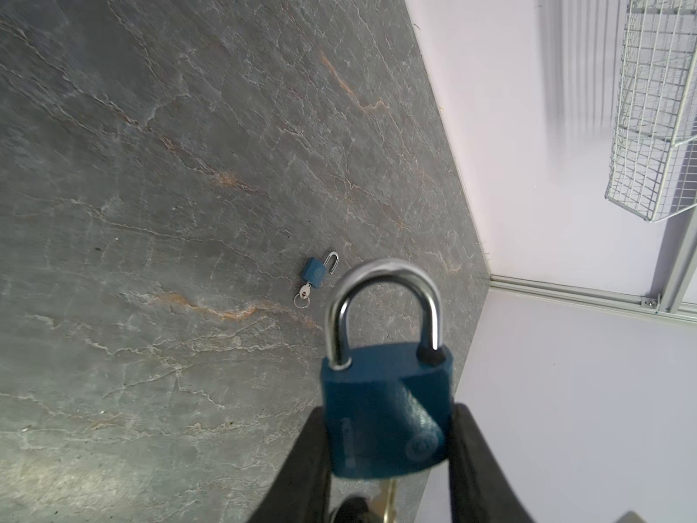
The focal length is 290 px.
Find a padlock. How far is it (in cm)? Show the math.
Position in the image: (387, 396)
Edge pixels: (386, 259), (386, 477)
Size in the image = 477 - 259 = 218 px
Actual size ≈ 5.8 cm
Distance = focal length · actual size / size in the image = 290 · 5.8 / 218 = 7.7 cm
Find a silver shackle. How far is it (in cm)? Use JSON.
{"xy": [387, 269], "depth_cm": 7.8}
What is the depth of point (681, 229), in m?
0.532
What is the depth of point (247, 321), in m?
0.280
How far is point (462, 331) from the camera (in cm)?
73.2
